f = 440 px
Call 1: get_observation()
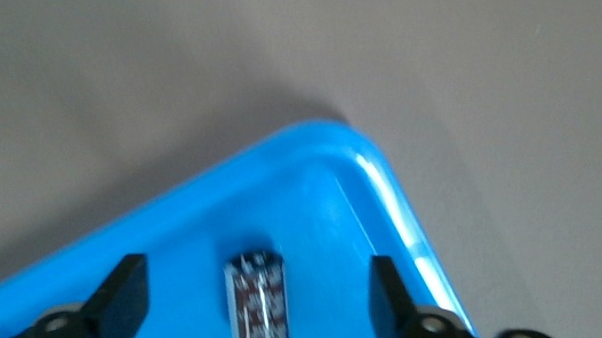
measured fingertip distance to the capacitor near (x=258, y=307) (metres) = 0.05
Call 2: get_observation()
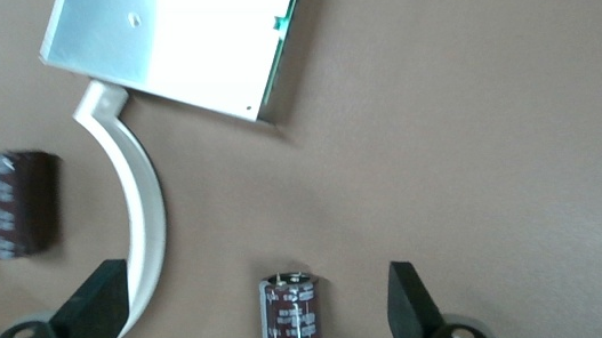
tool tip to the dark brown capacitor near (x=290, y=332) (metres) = 0.06
